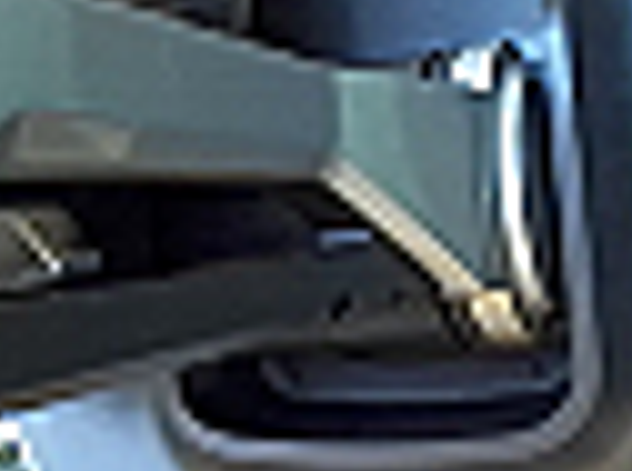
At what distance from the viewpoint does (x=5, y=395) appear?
16.7 centimetres

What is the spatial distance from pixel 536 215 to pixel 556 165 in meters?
0.032

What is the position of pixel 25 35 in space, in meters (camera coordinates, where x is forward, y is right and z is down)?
(0.163, -0.048, -0.034)

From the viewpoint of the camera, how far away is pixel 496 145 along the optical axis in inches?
12.71

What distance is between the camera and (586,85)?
379 millimetres

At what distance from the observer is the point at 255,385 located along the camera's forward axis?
0.441 m

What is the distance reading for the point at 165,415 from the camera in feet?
1.552

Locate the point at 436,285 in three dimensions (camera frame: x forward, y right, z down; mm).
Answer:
(299, 40, 17)

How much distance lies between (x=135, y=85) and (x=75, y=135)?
20 millimetres

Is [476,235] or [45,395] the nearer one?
[45,395]

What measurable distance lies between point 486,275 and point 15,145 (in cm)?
18.3

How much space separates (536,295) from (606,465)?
90 mm

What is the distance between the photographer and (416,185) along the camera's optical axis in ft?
0.932

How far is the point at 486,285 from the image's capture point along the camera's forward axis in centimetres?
30.7

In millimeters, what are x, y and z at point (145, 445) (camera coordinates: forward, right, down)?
(490, -84, 107)

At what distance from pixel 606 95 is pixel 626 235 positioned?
6.2 cm

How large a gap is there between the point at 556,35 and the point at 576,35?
20 mm

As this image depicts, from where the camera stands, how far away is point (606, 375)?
14.34 inches

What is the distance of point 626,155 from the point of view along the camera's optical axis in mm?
369
